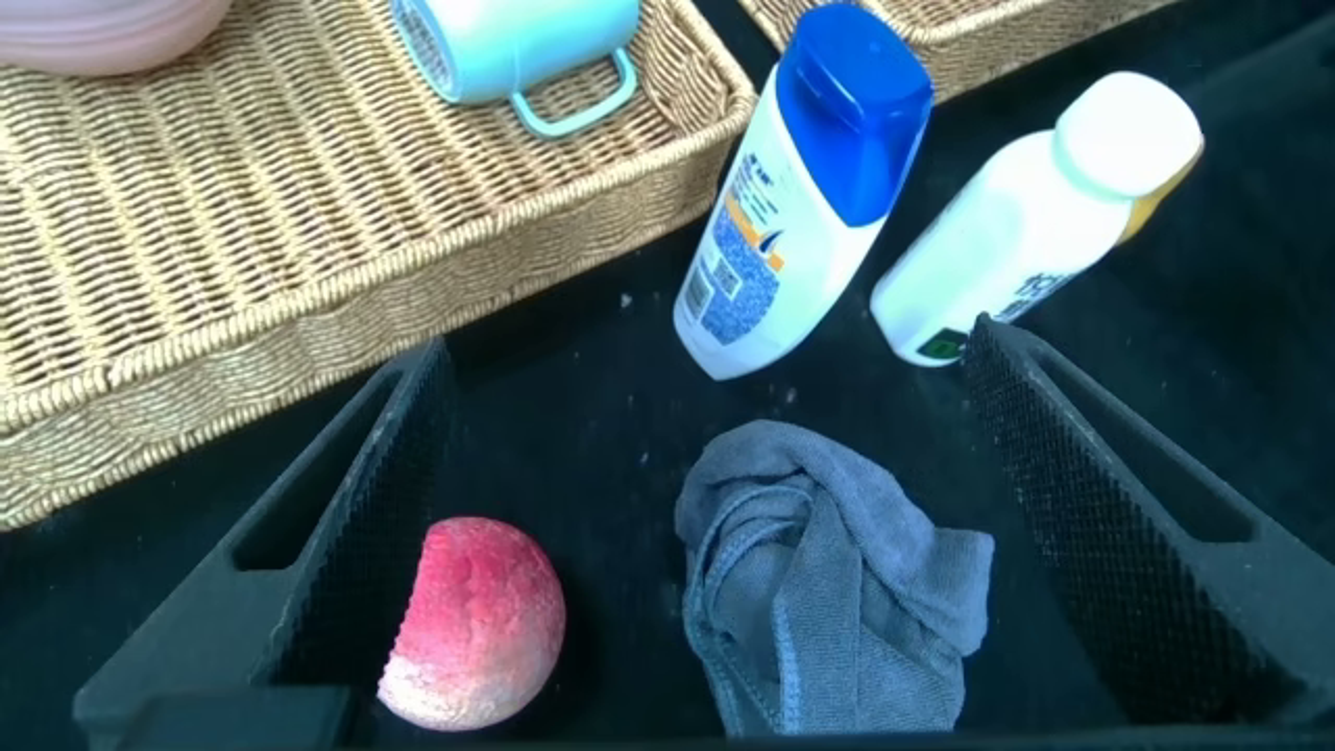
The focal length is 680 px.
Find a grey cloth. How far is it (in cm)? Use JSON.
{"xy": [837, 591], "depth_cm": 22.2}
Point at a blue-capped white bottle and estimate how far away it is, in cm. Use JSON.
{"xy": [831, 138], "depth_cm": 18.8}
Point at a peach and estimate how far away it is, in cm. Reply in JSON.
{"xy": [470, 666], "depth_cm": 19.6}
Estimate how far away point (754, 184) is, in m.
0.220
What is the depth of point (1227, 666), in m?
0.065
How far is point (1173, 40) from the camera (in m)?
0.499
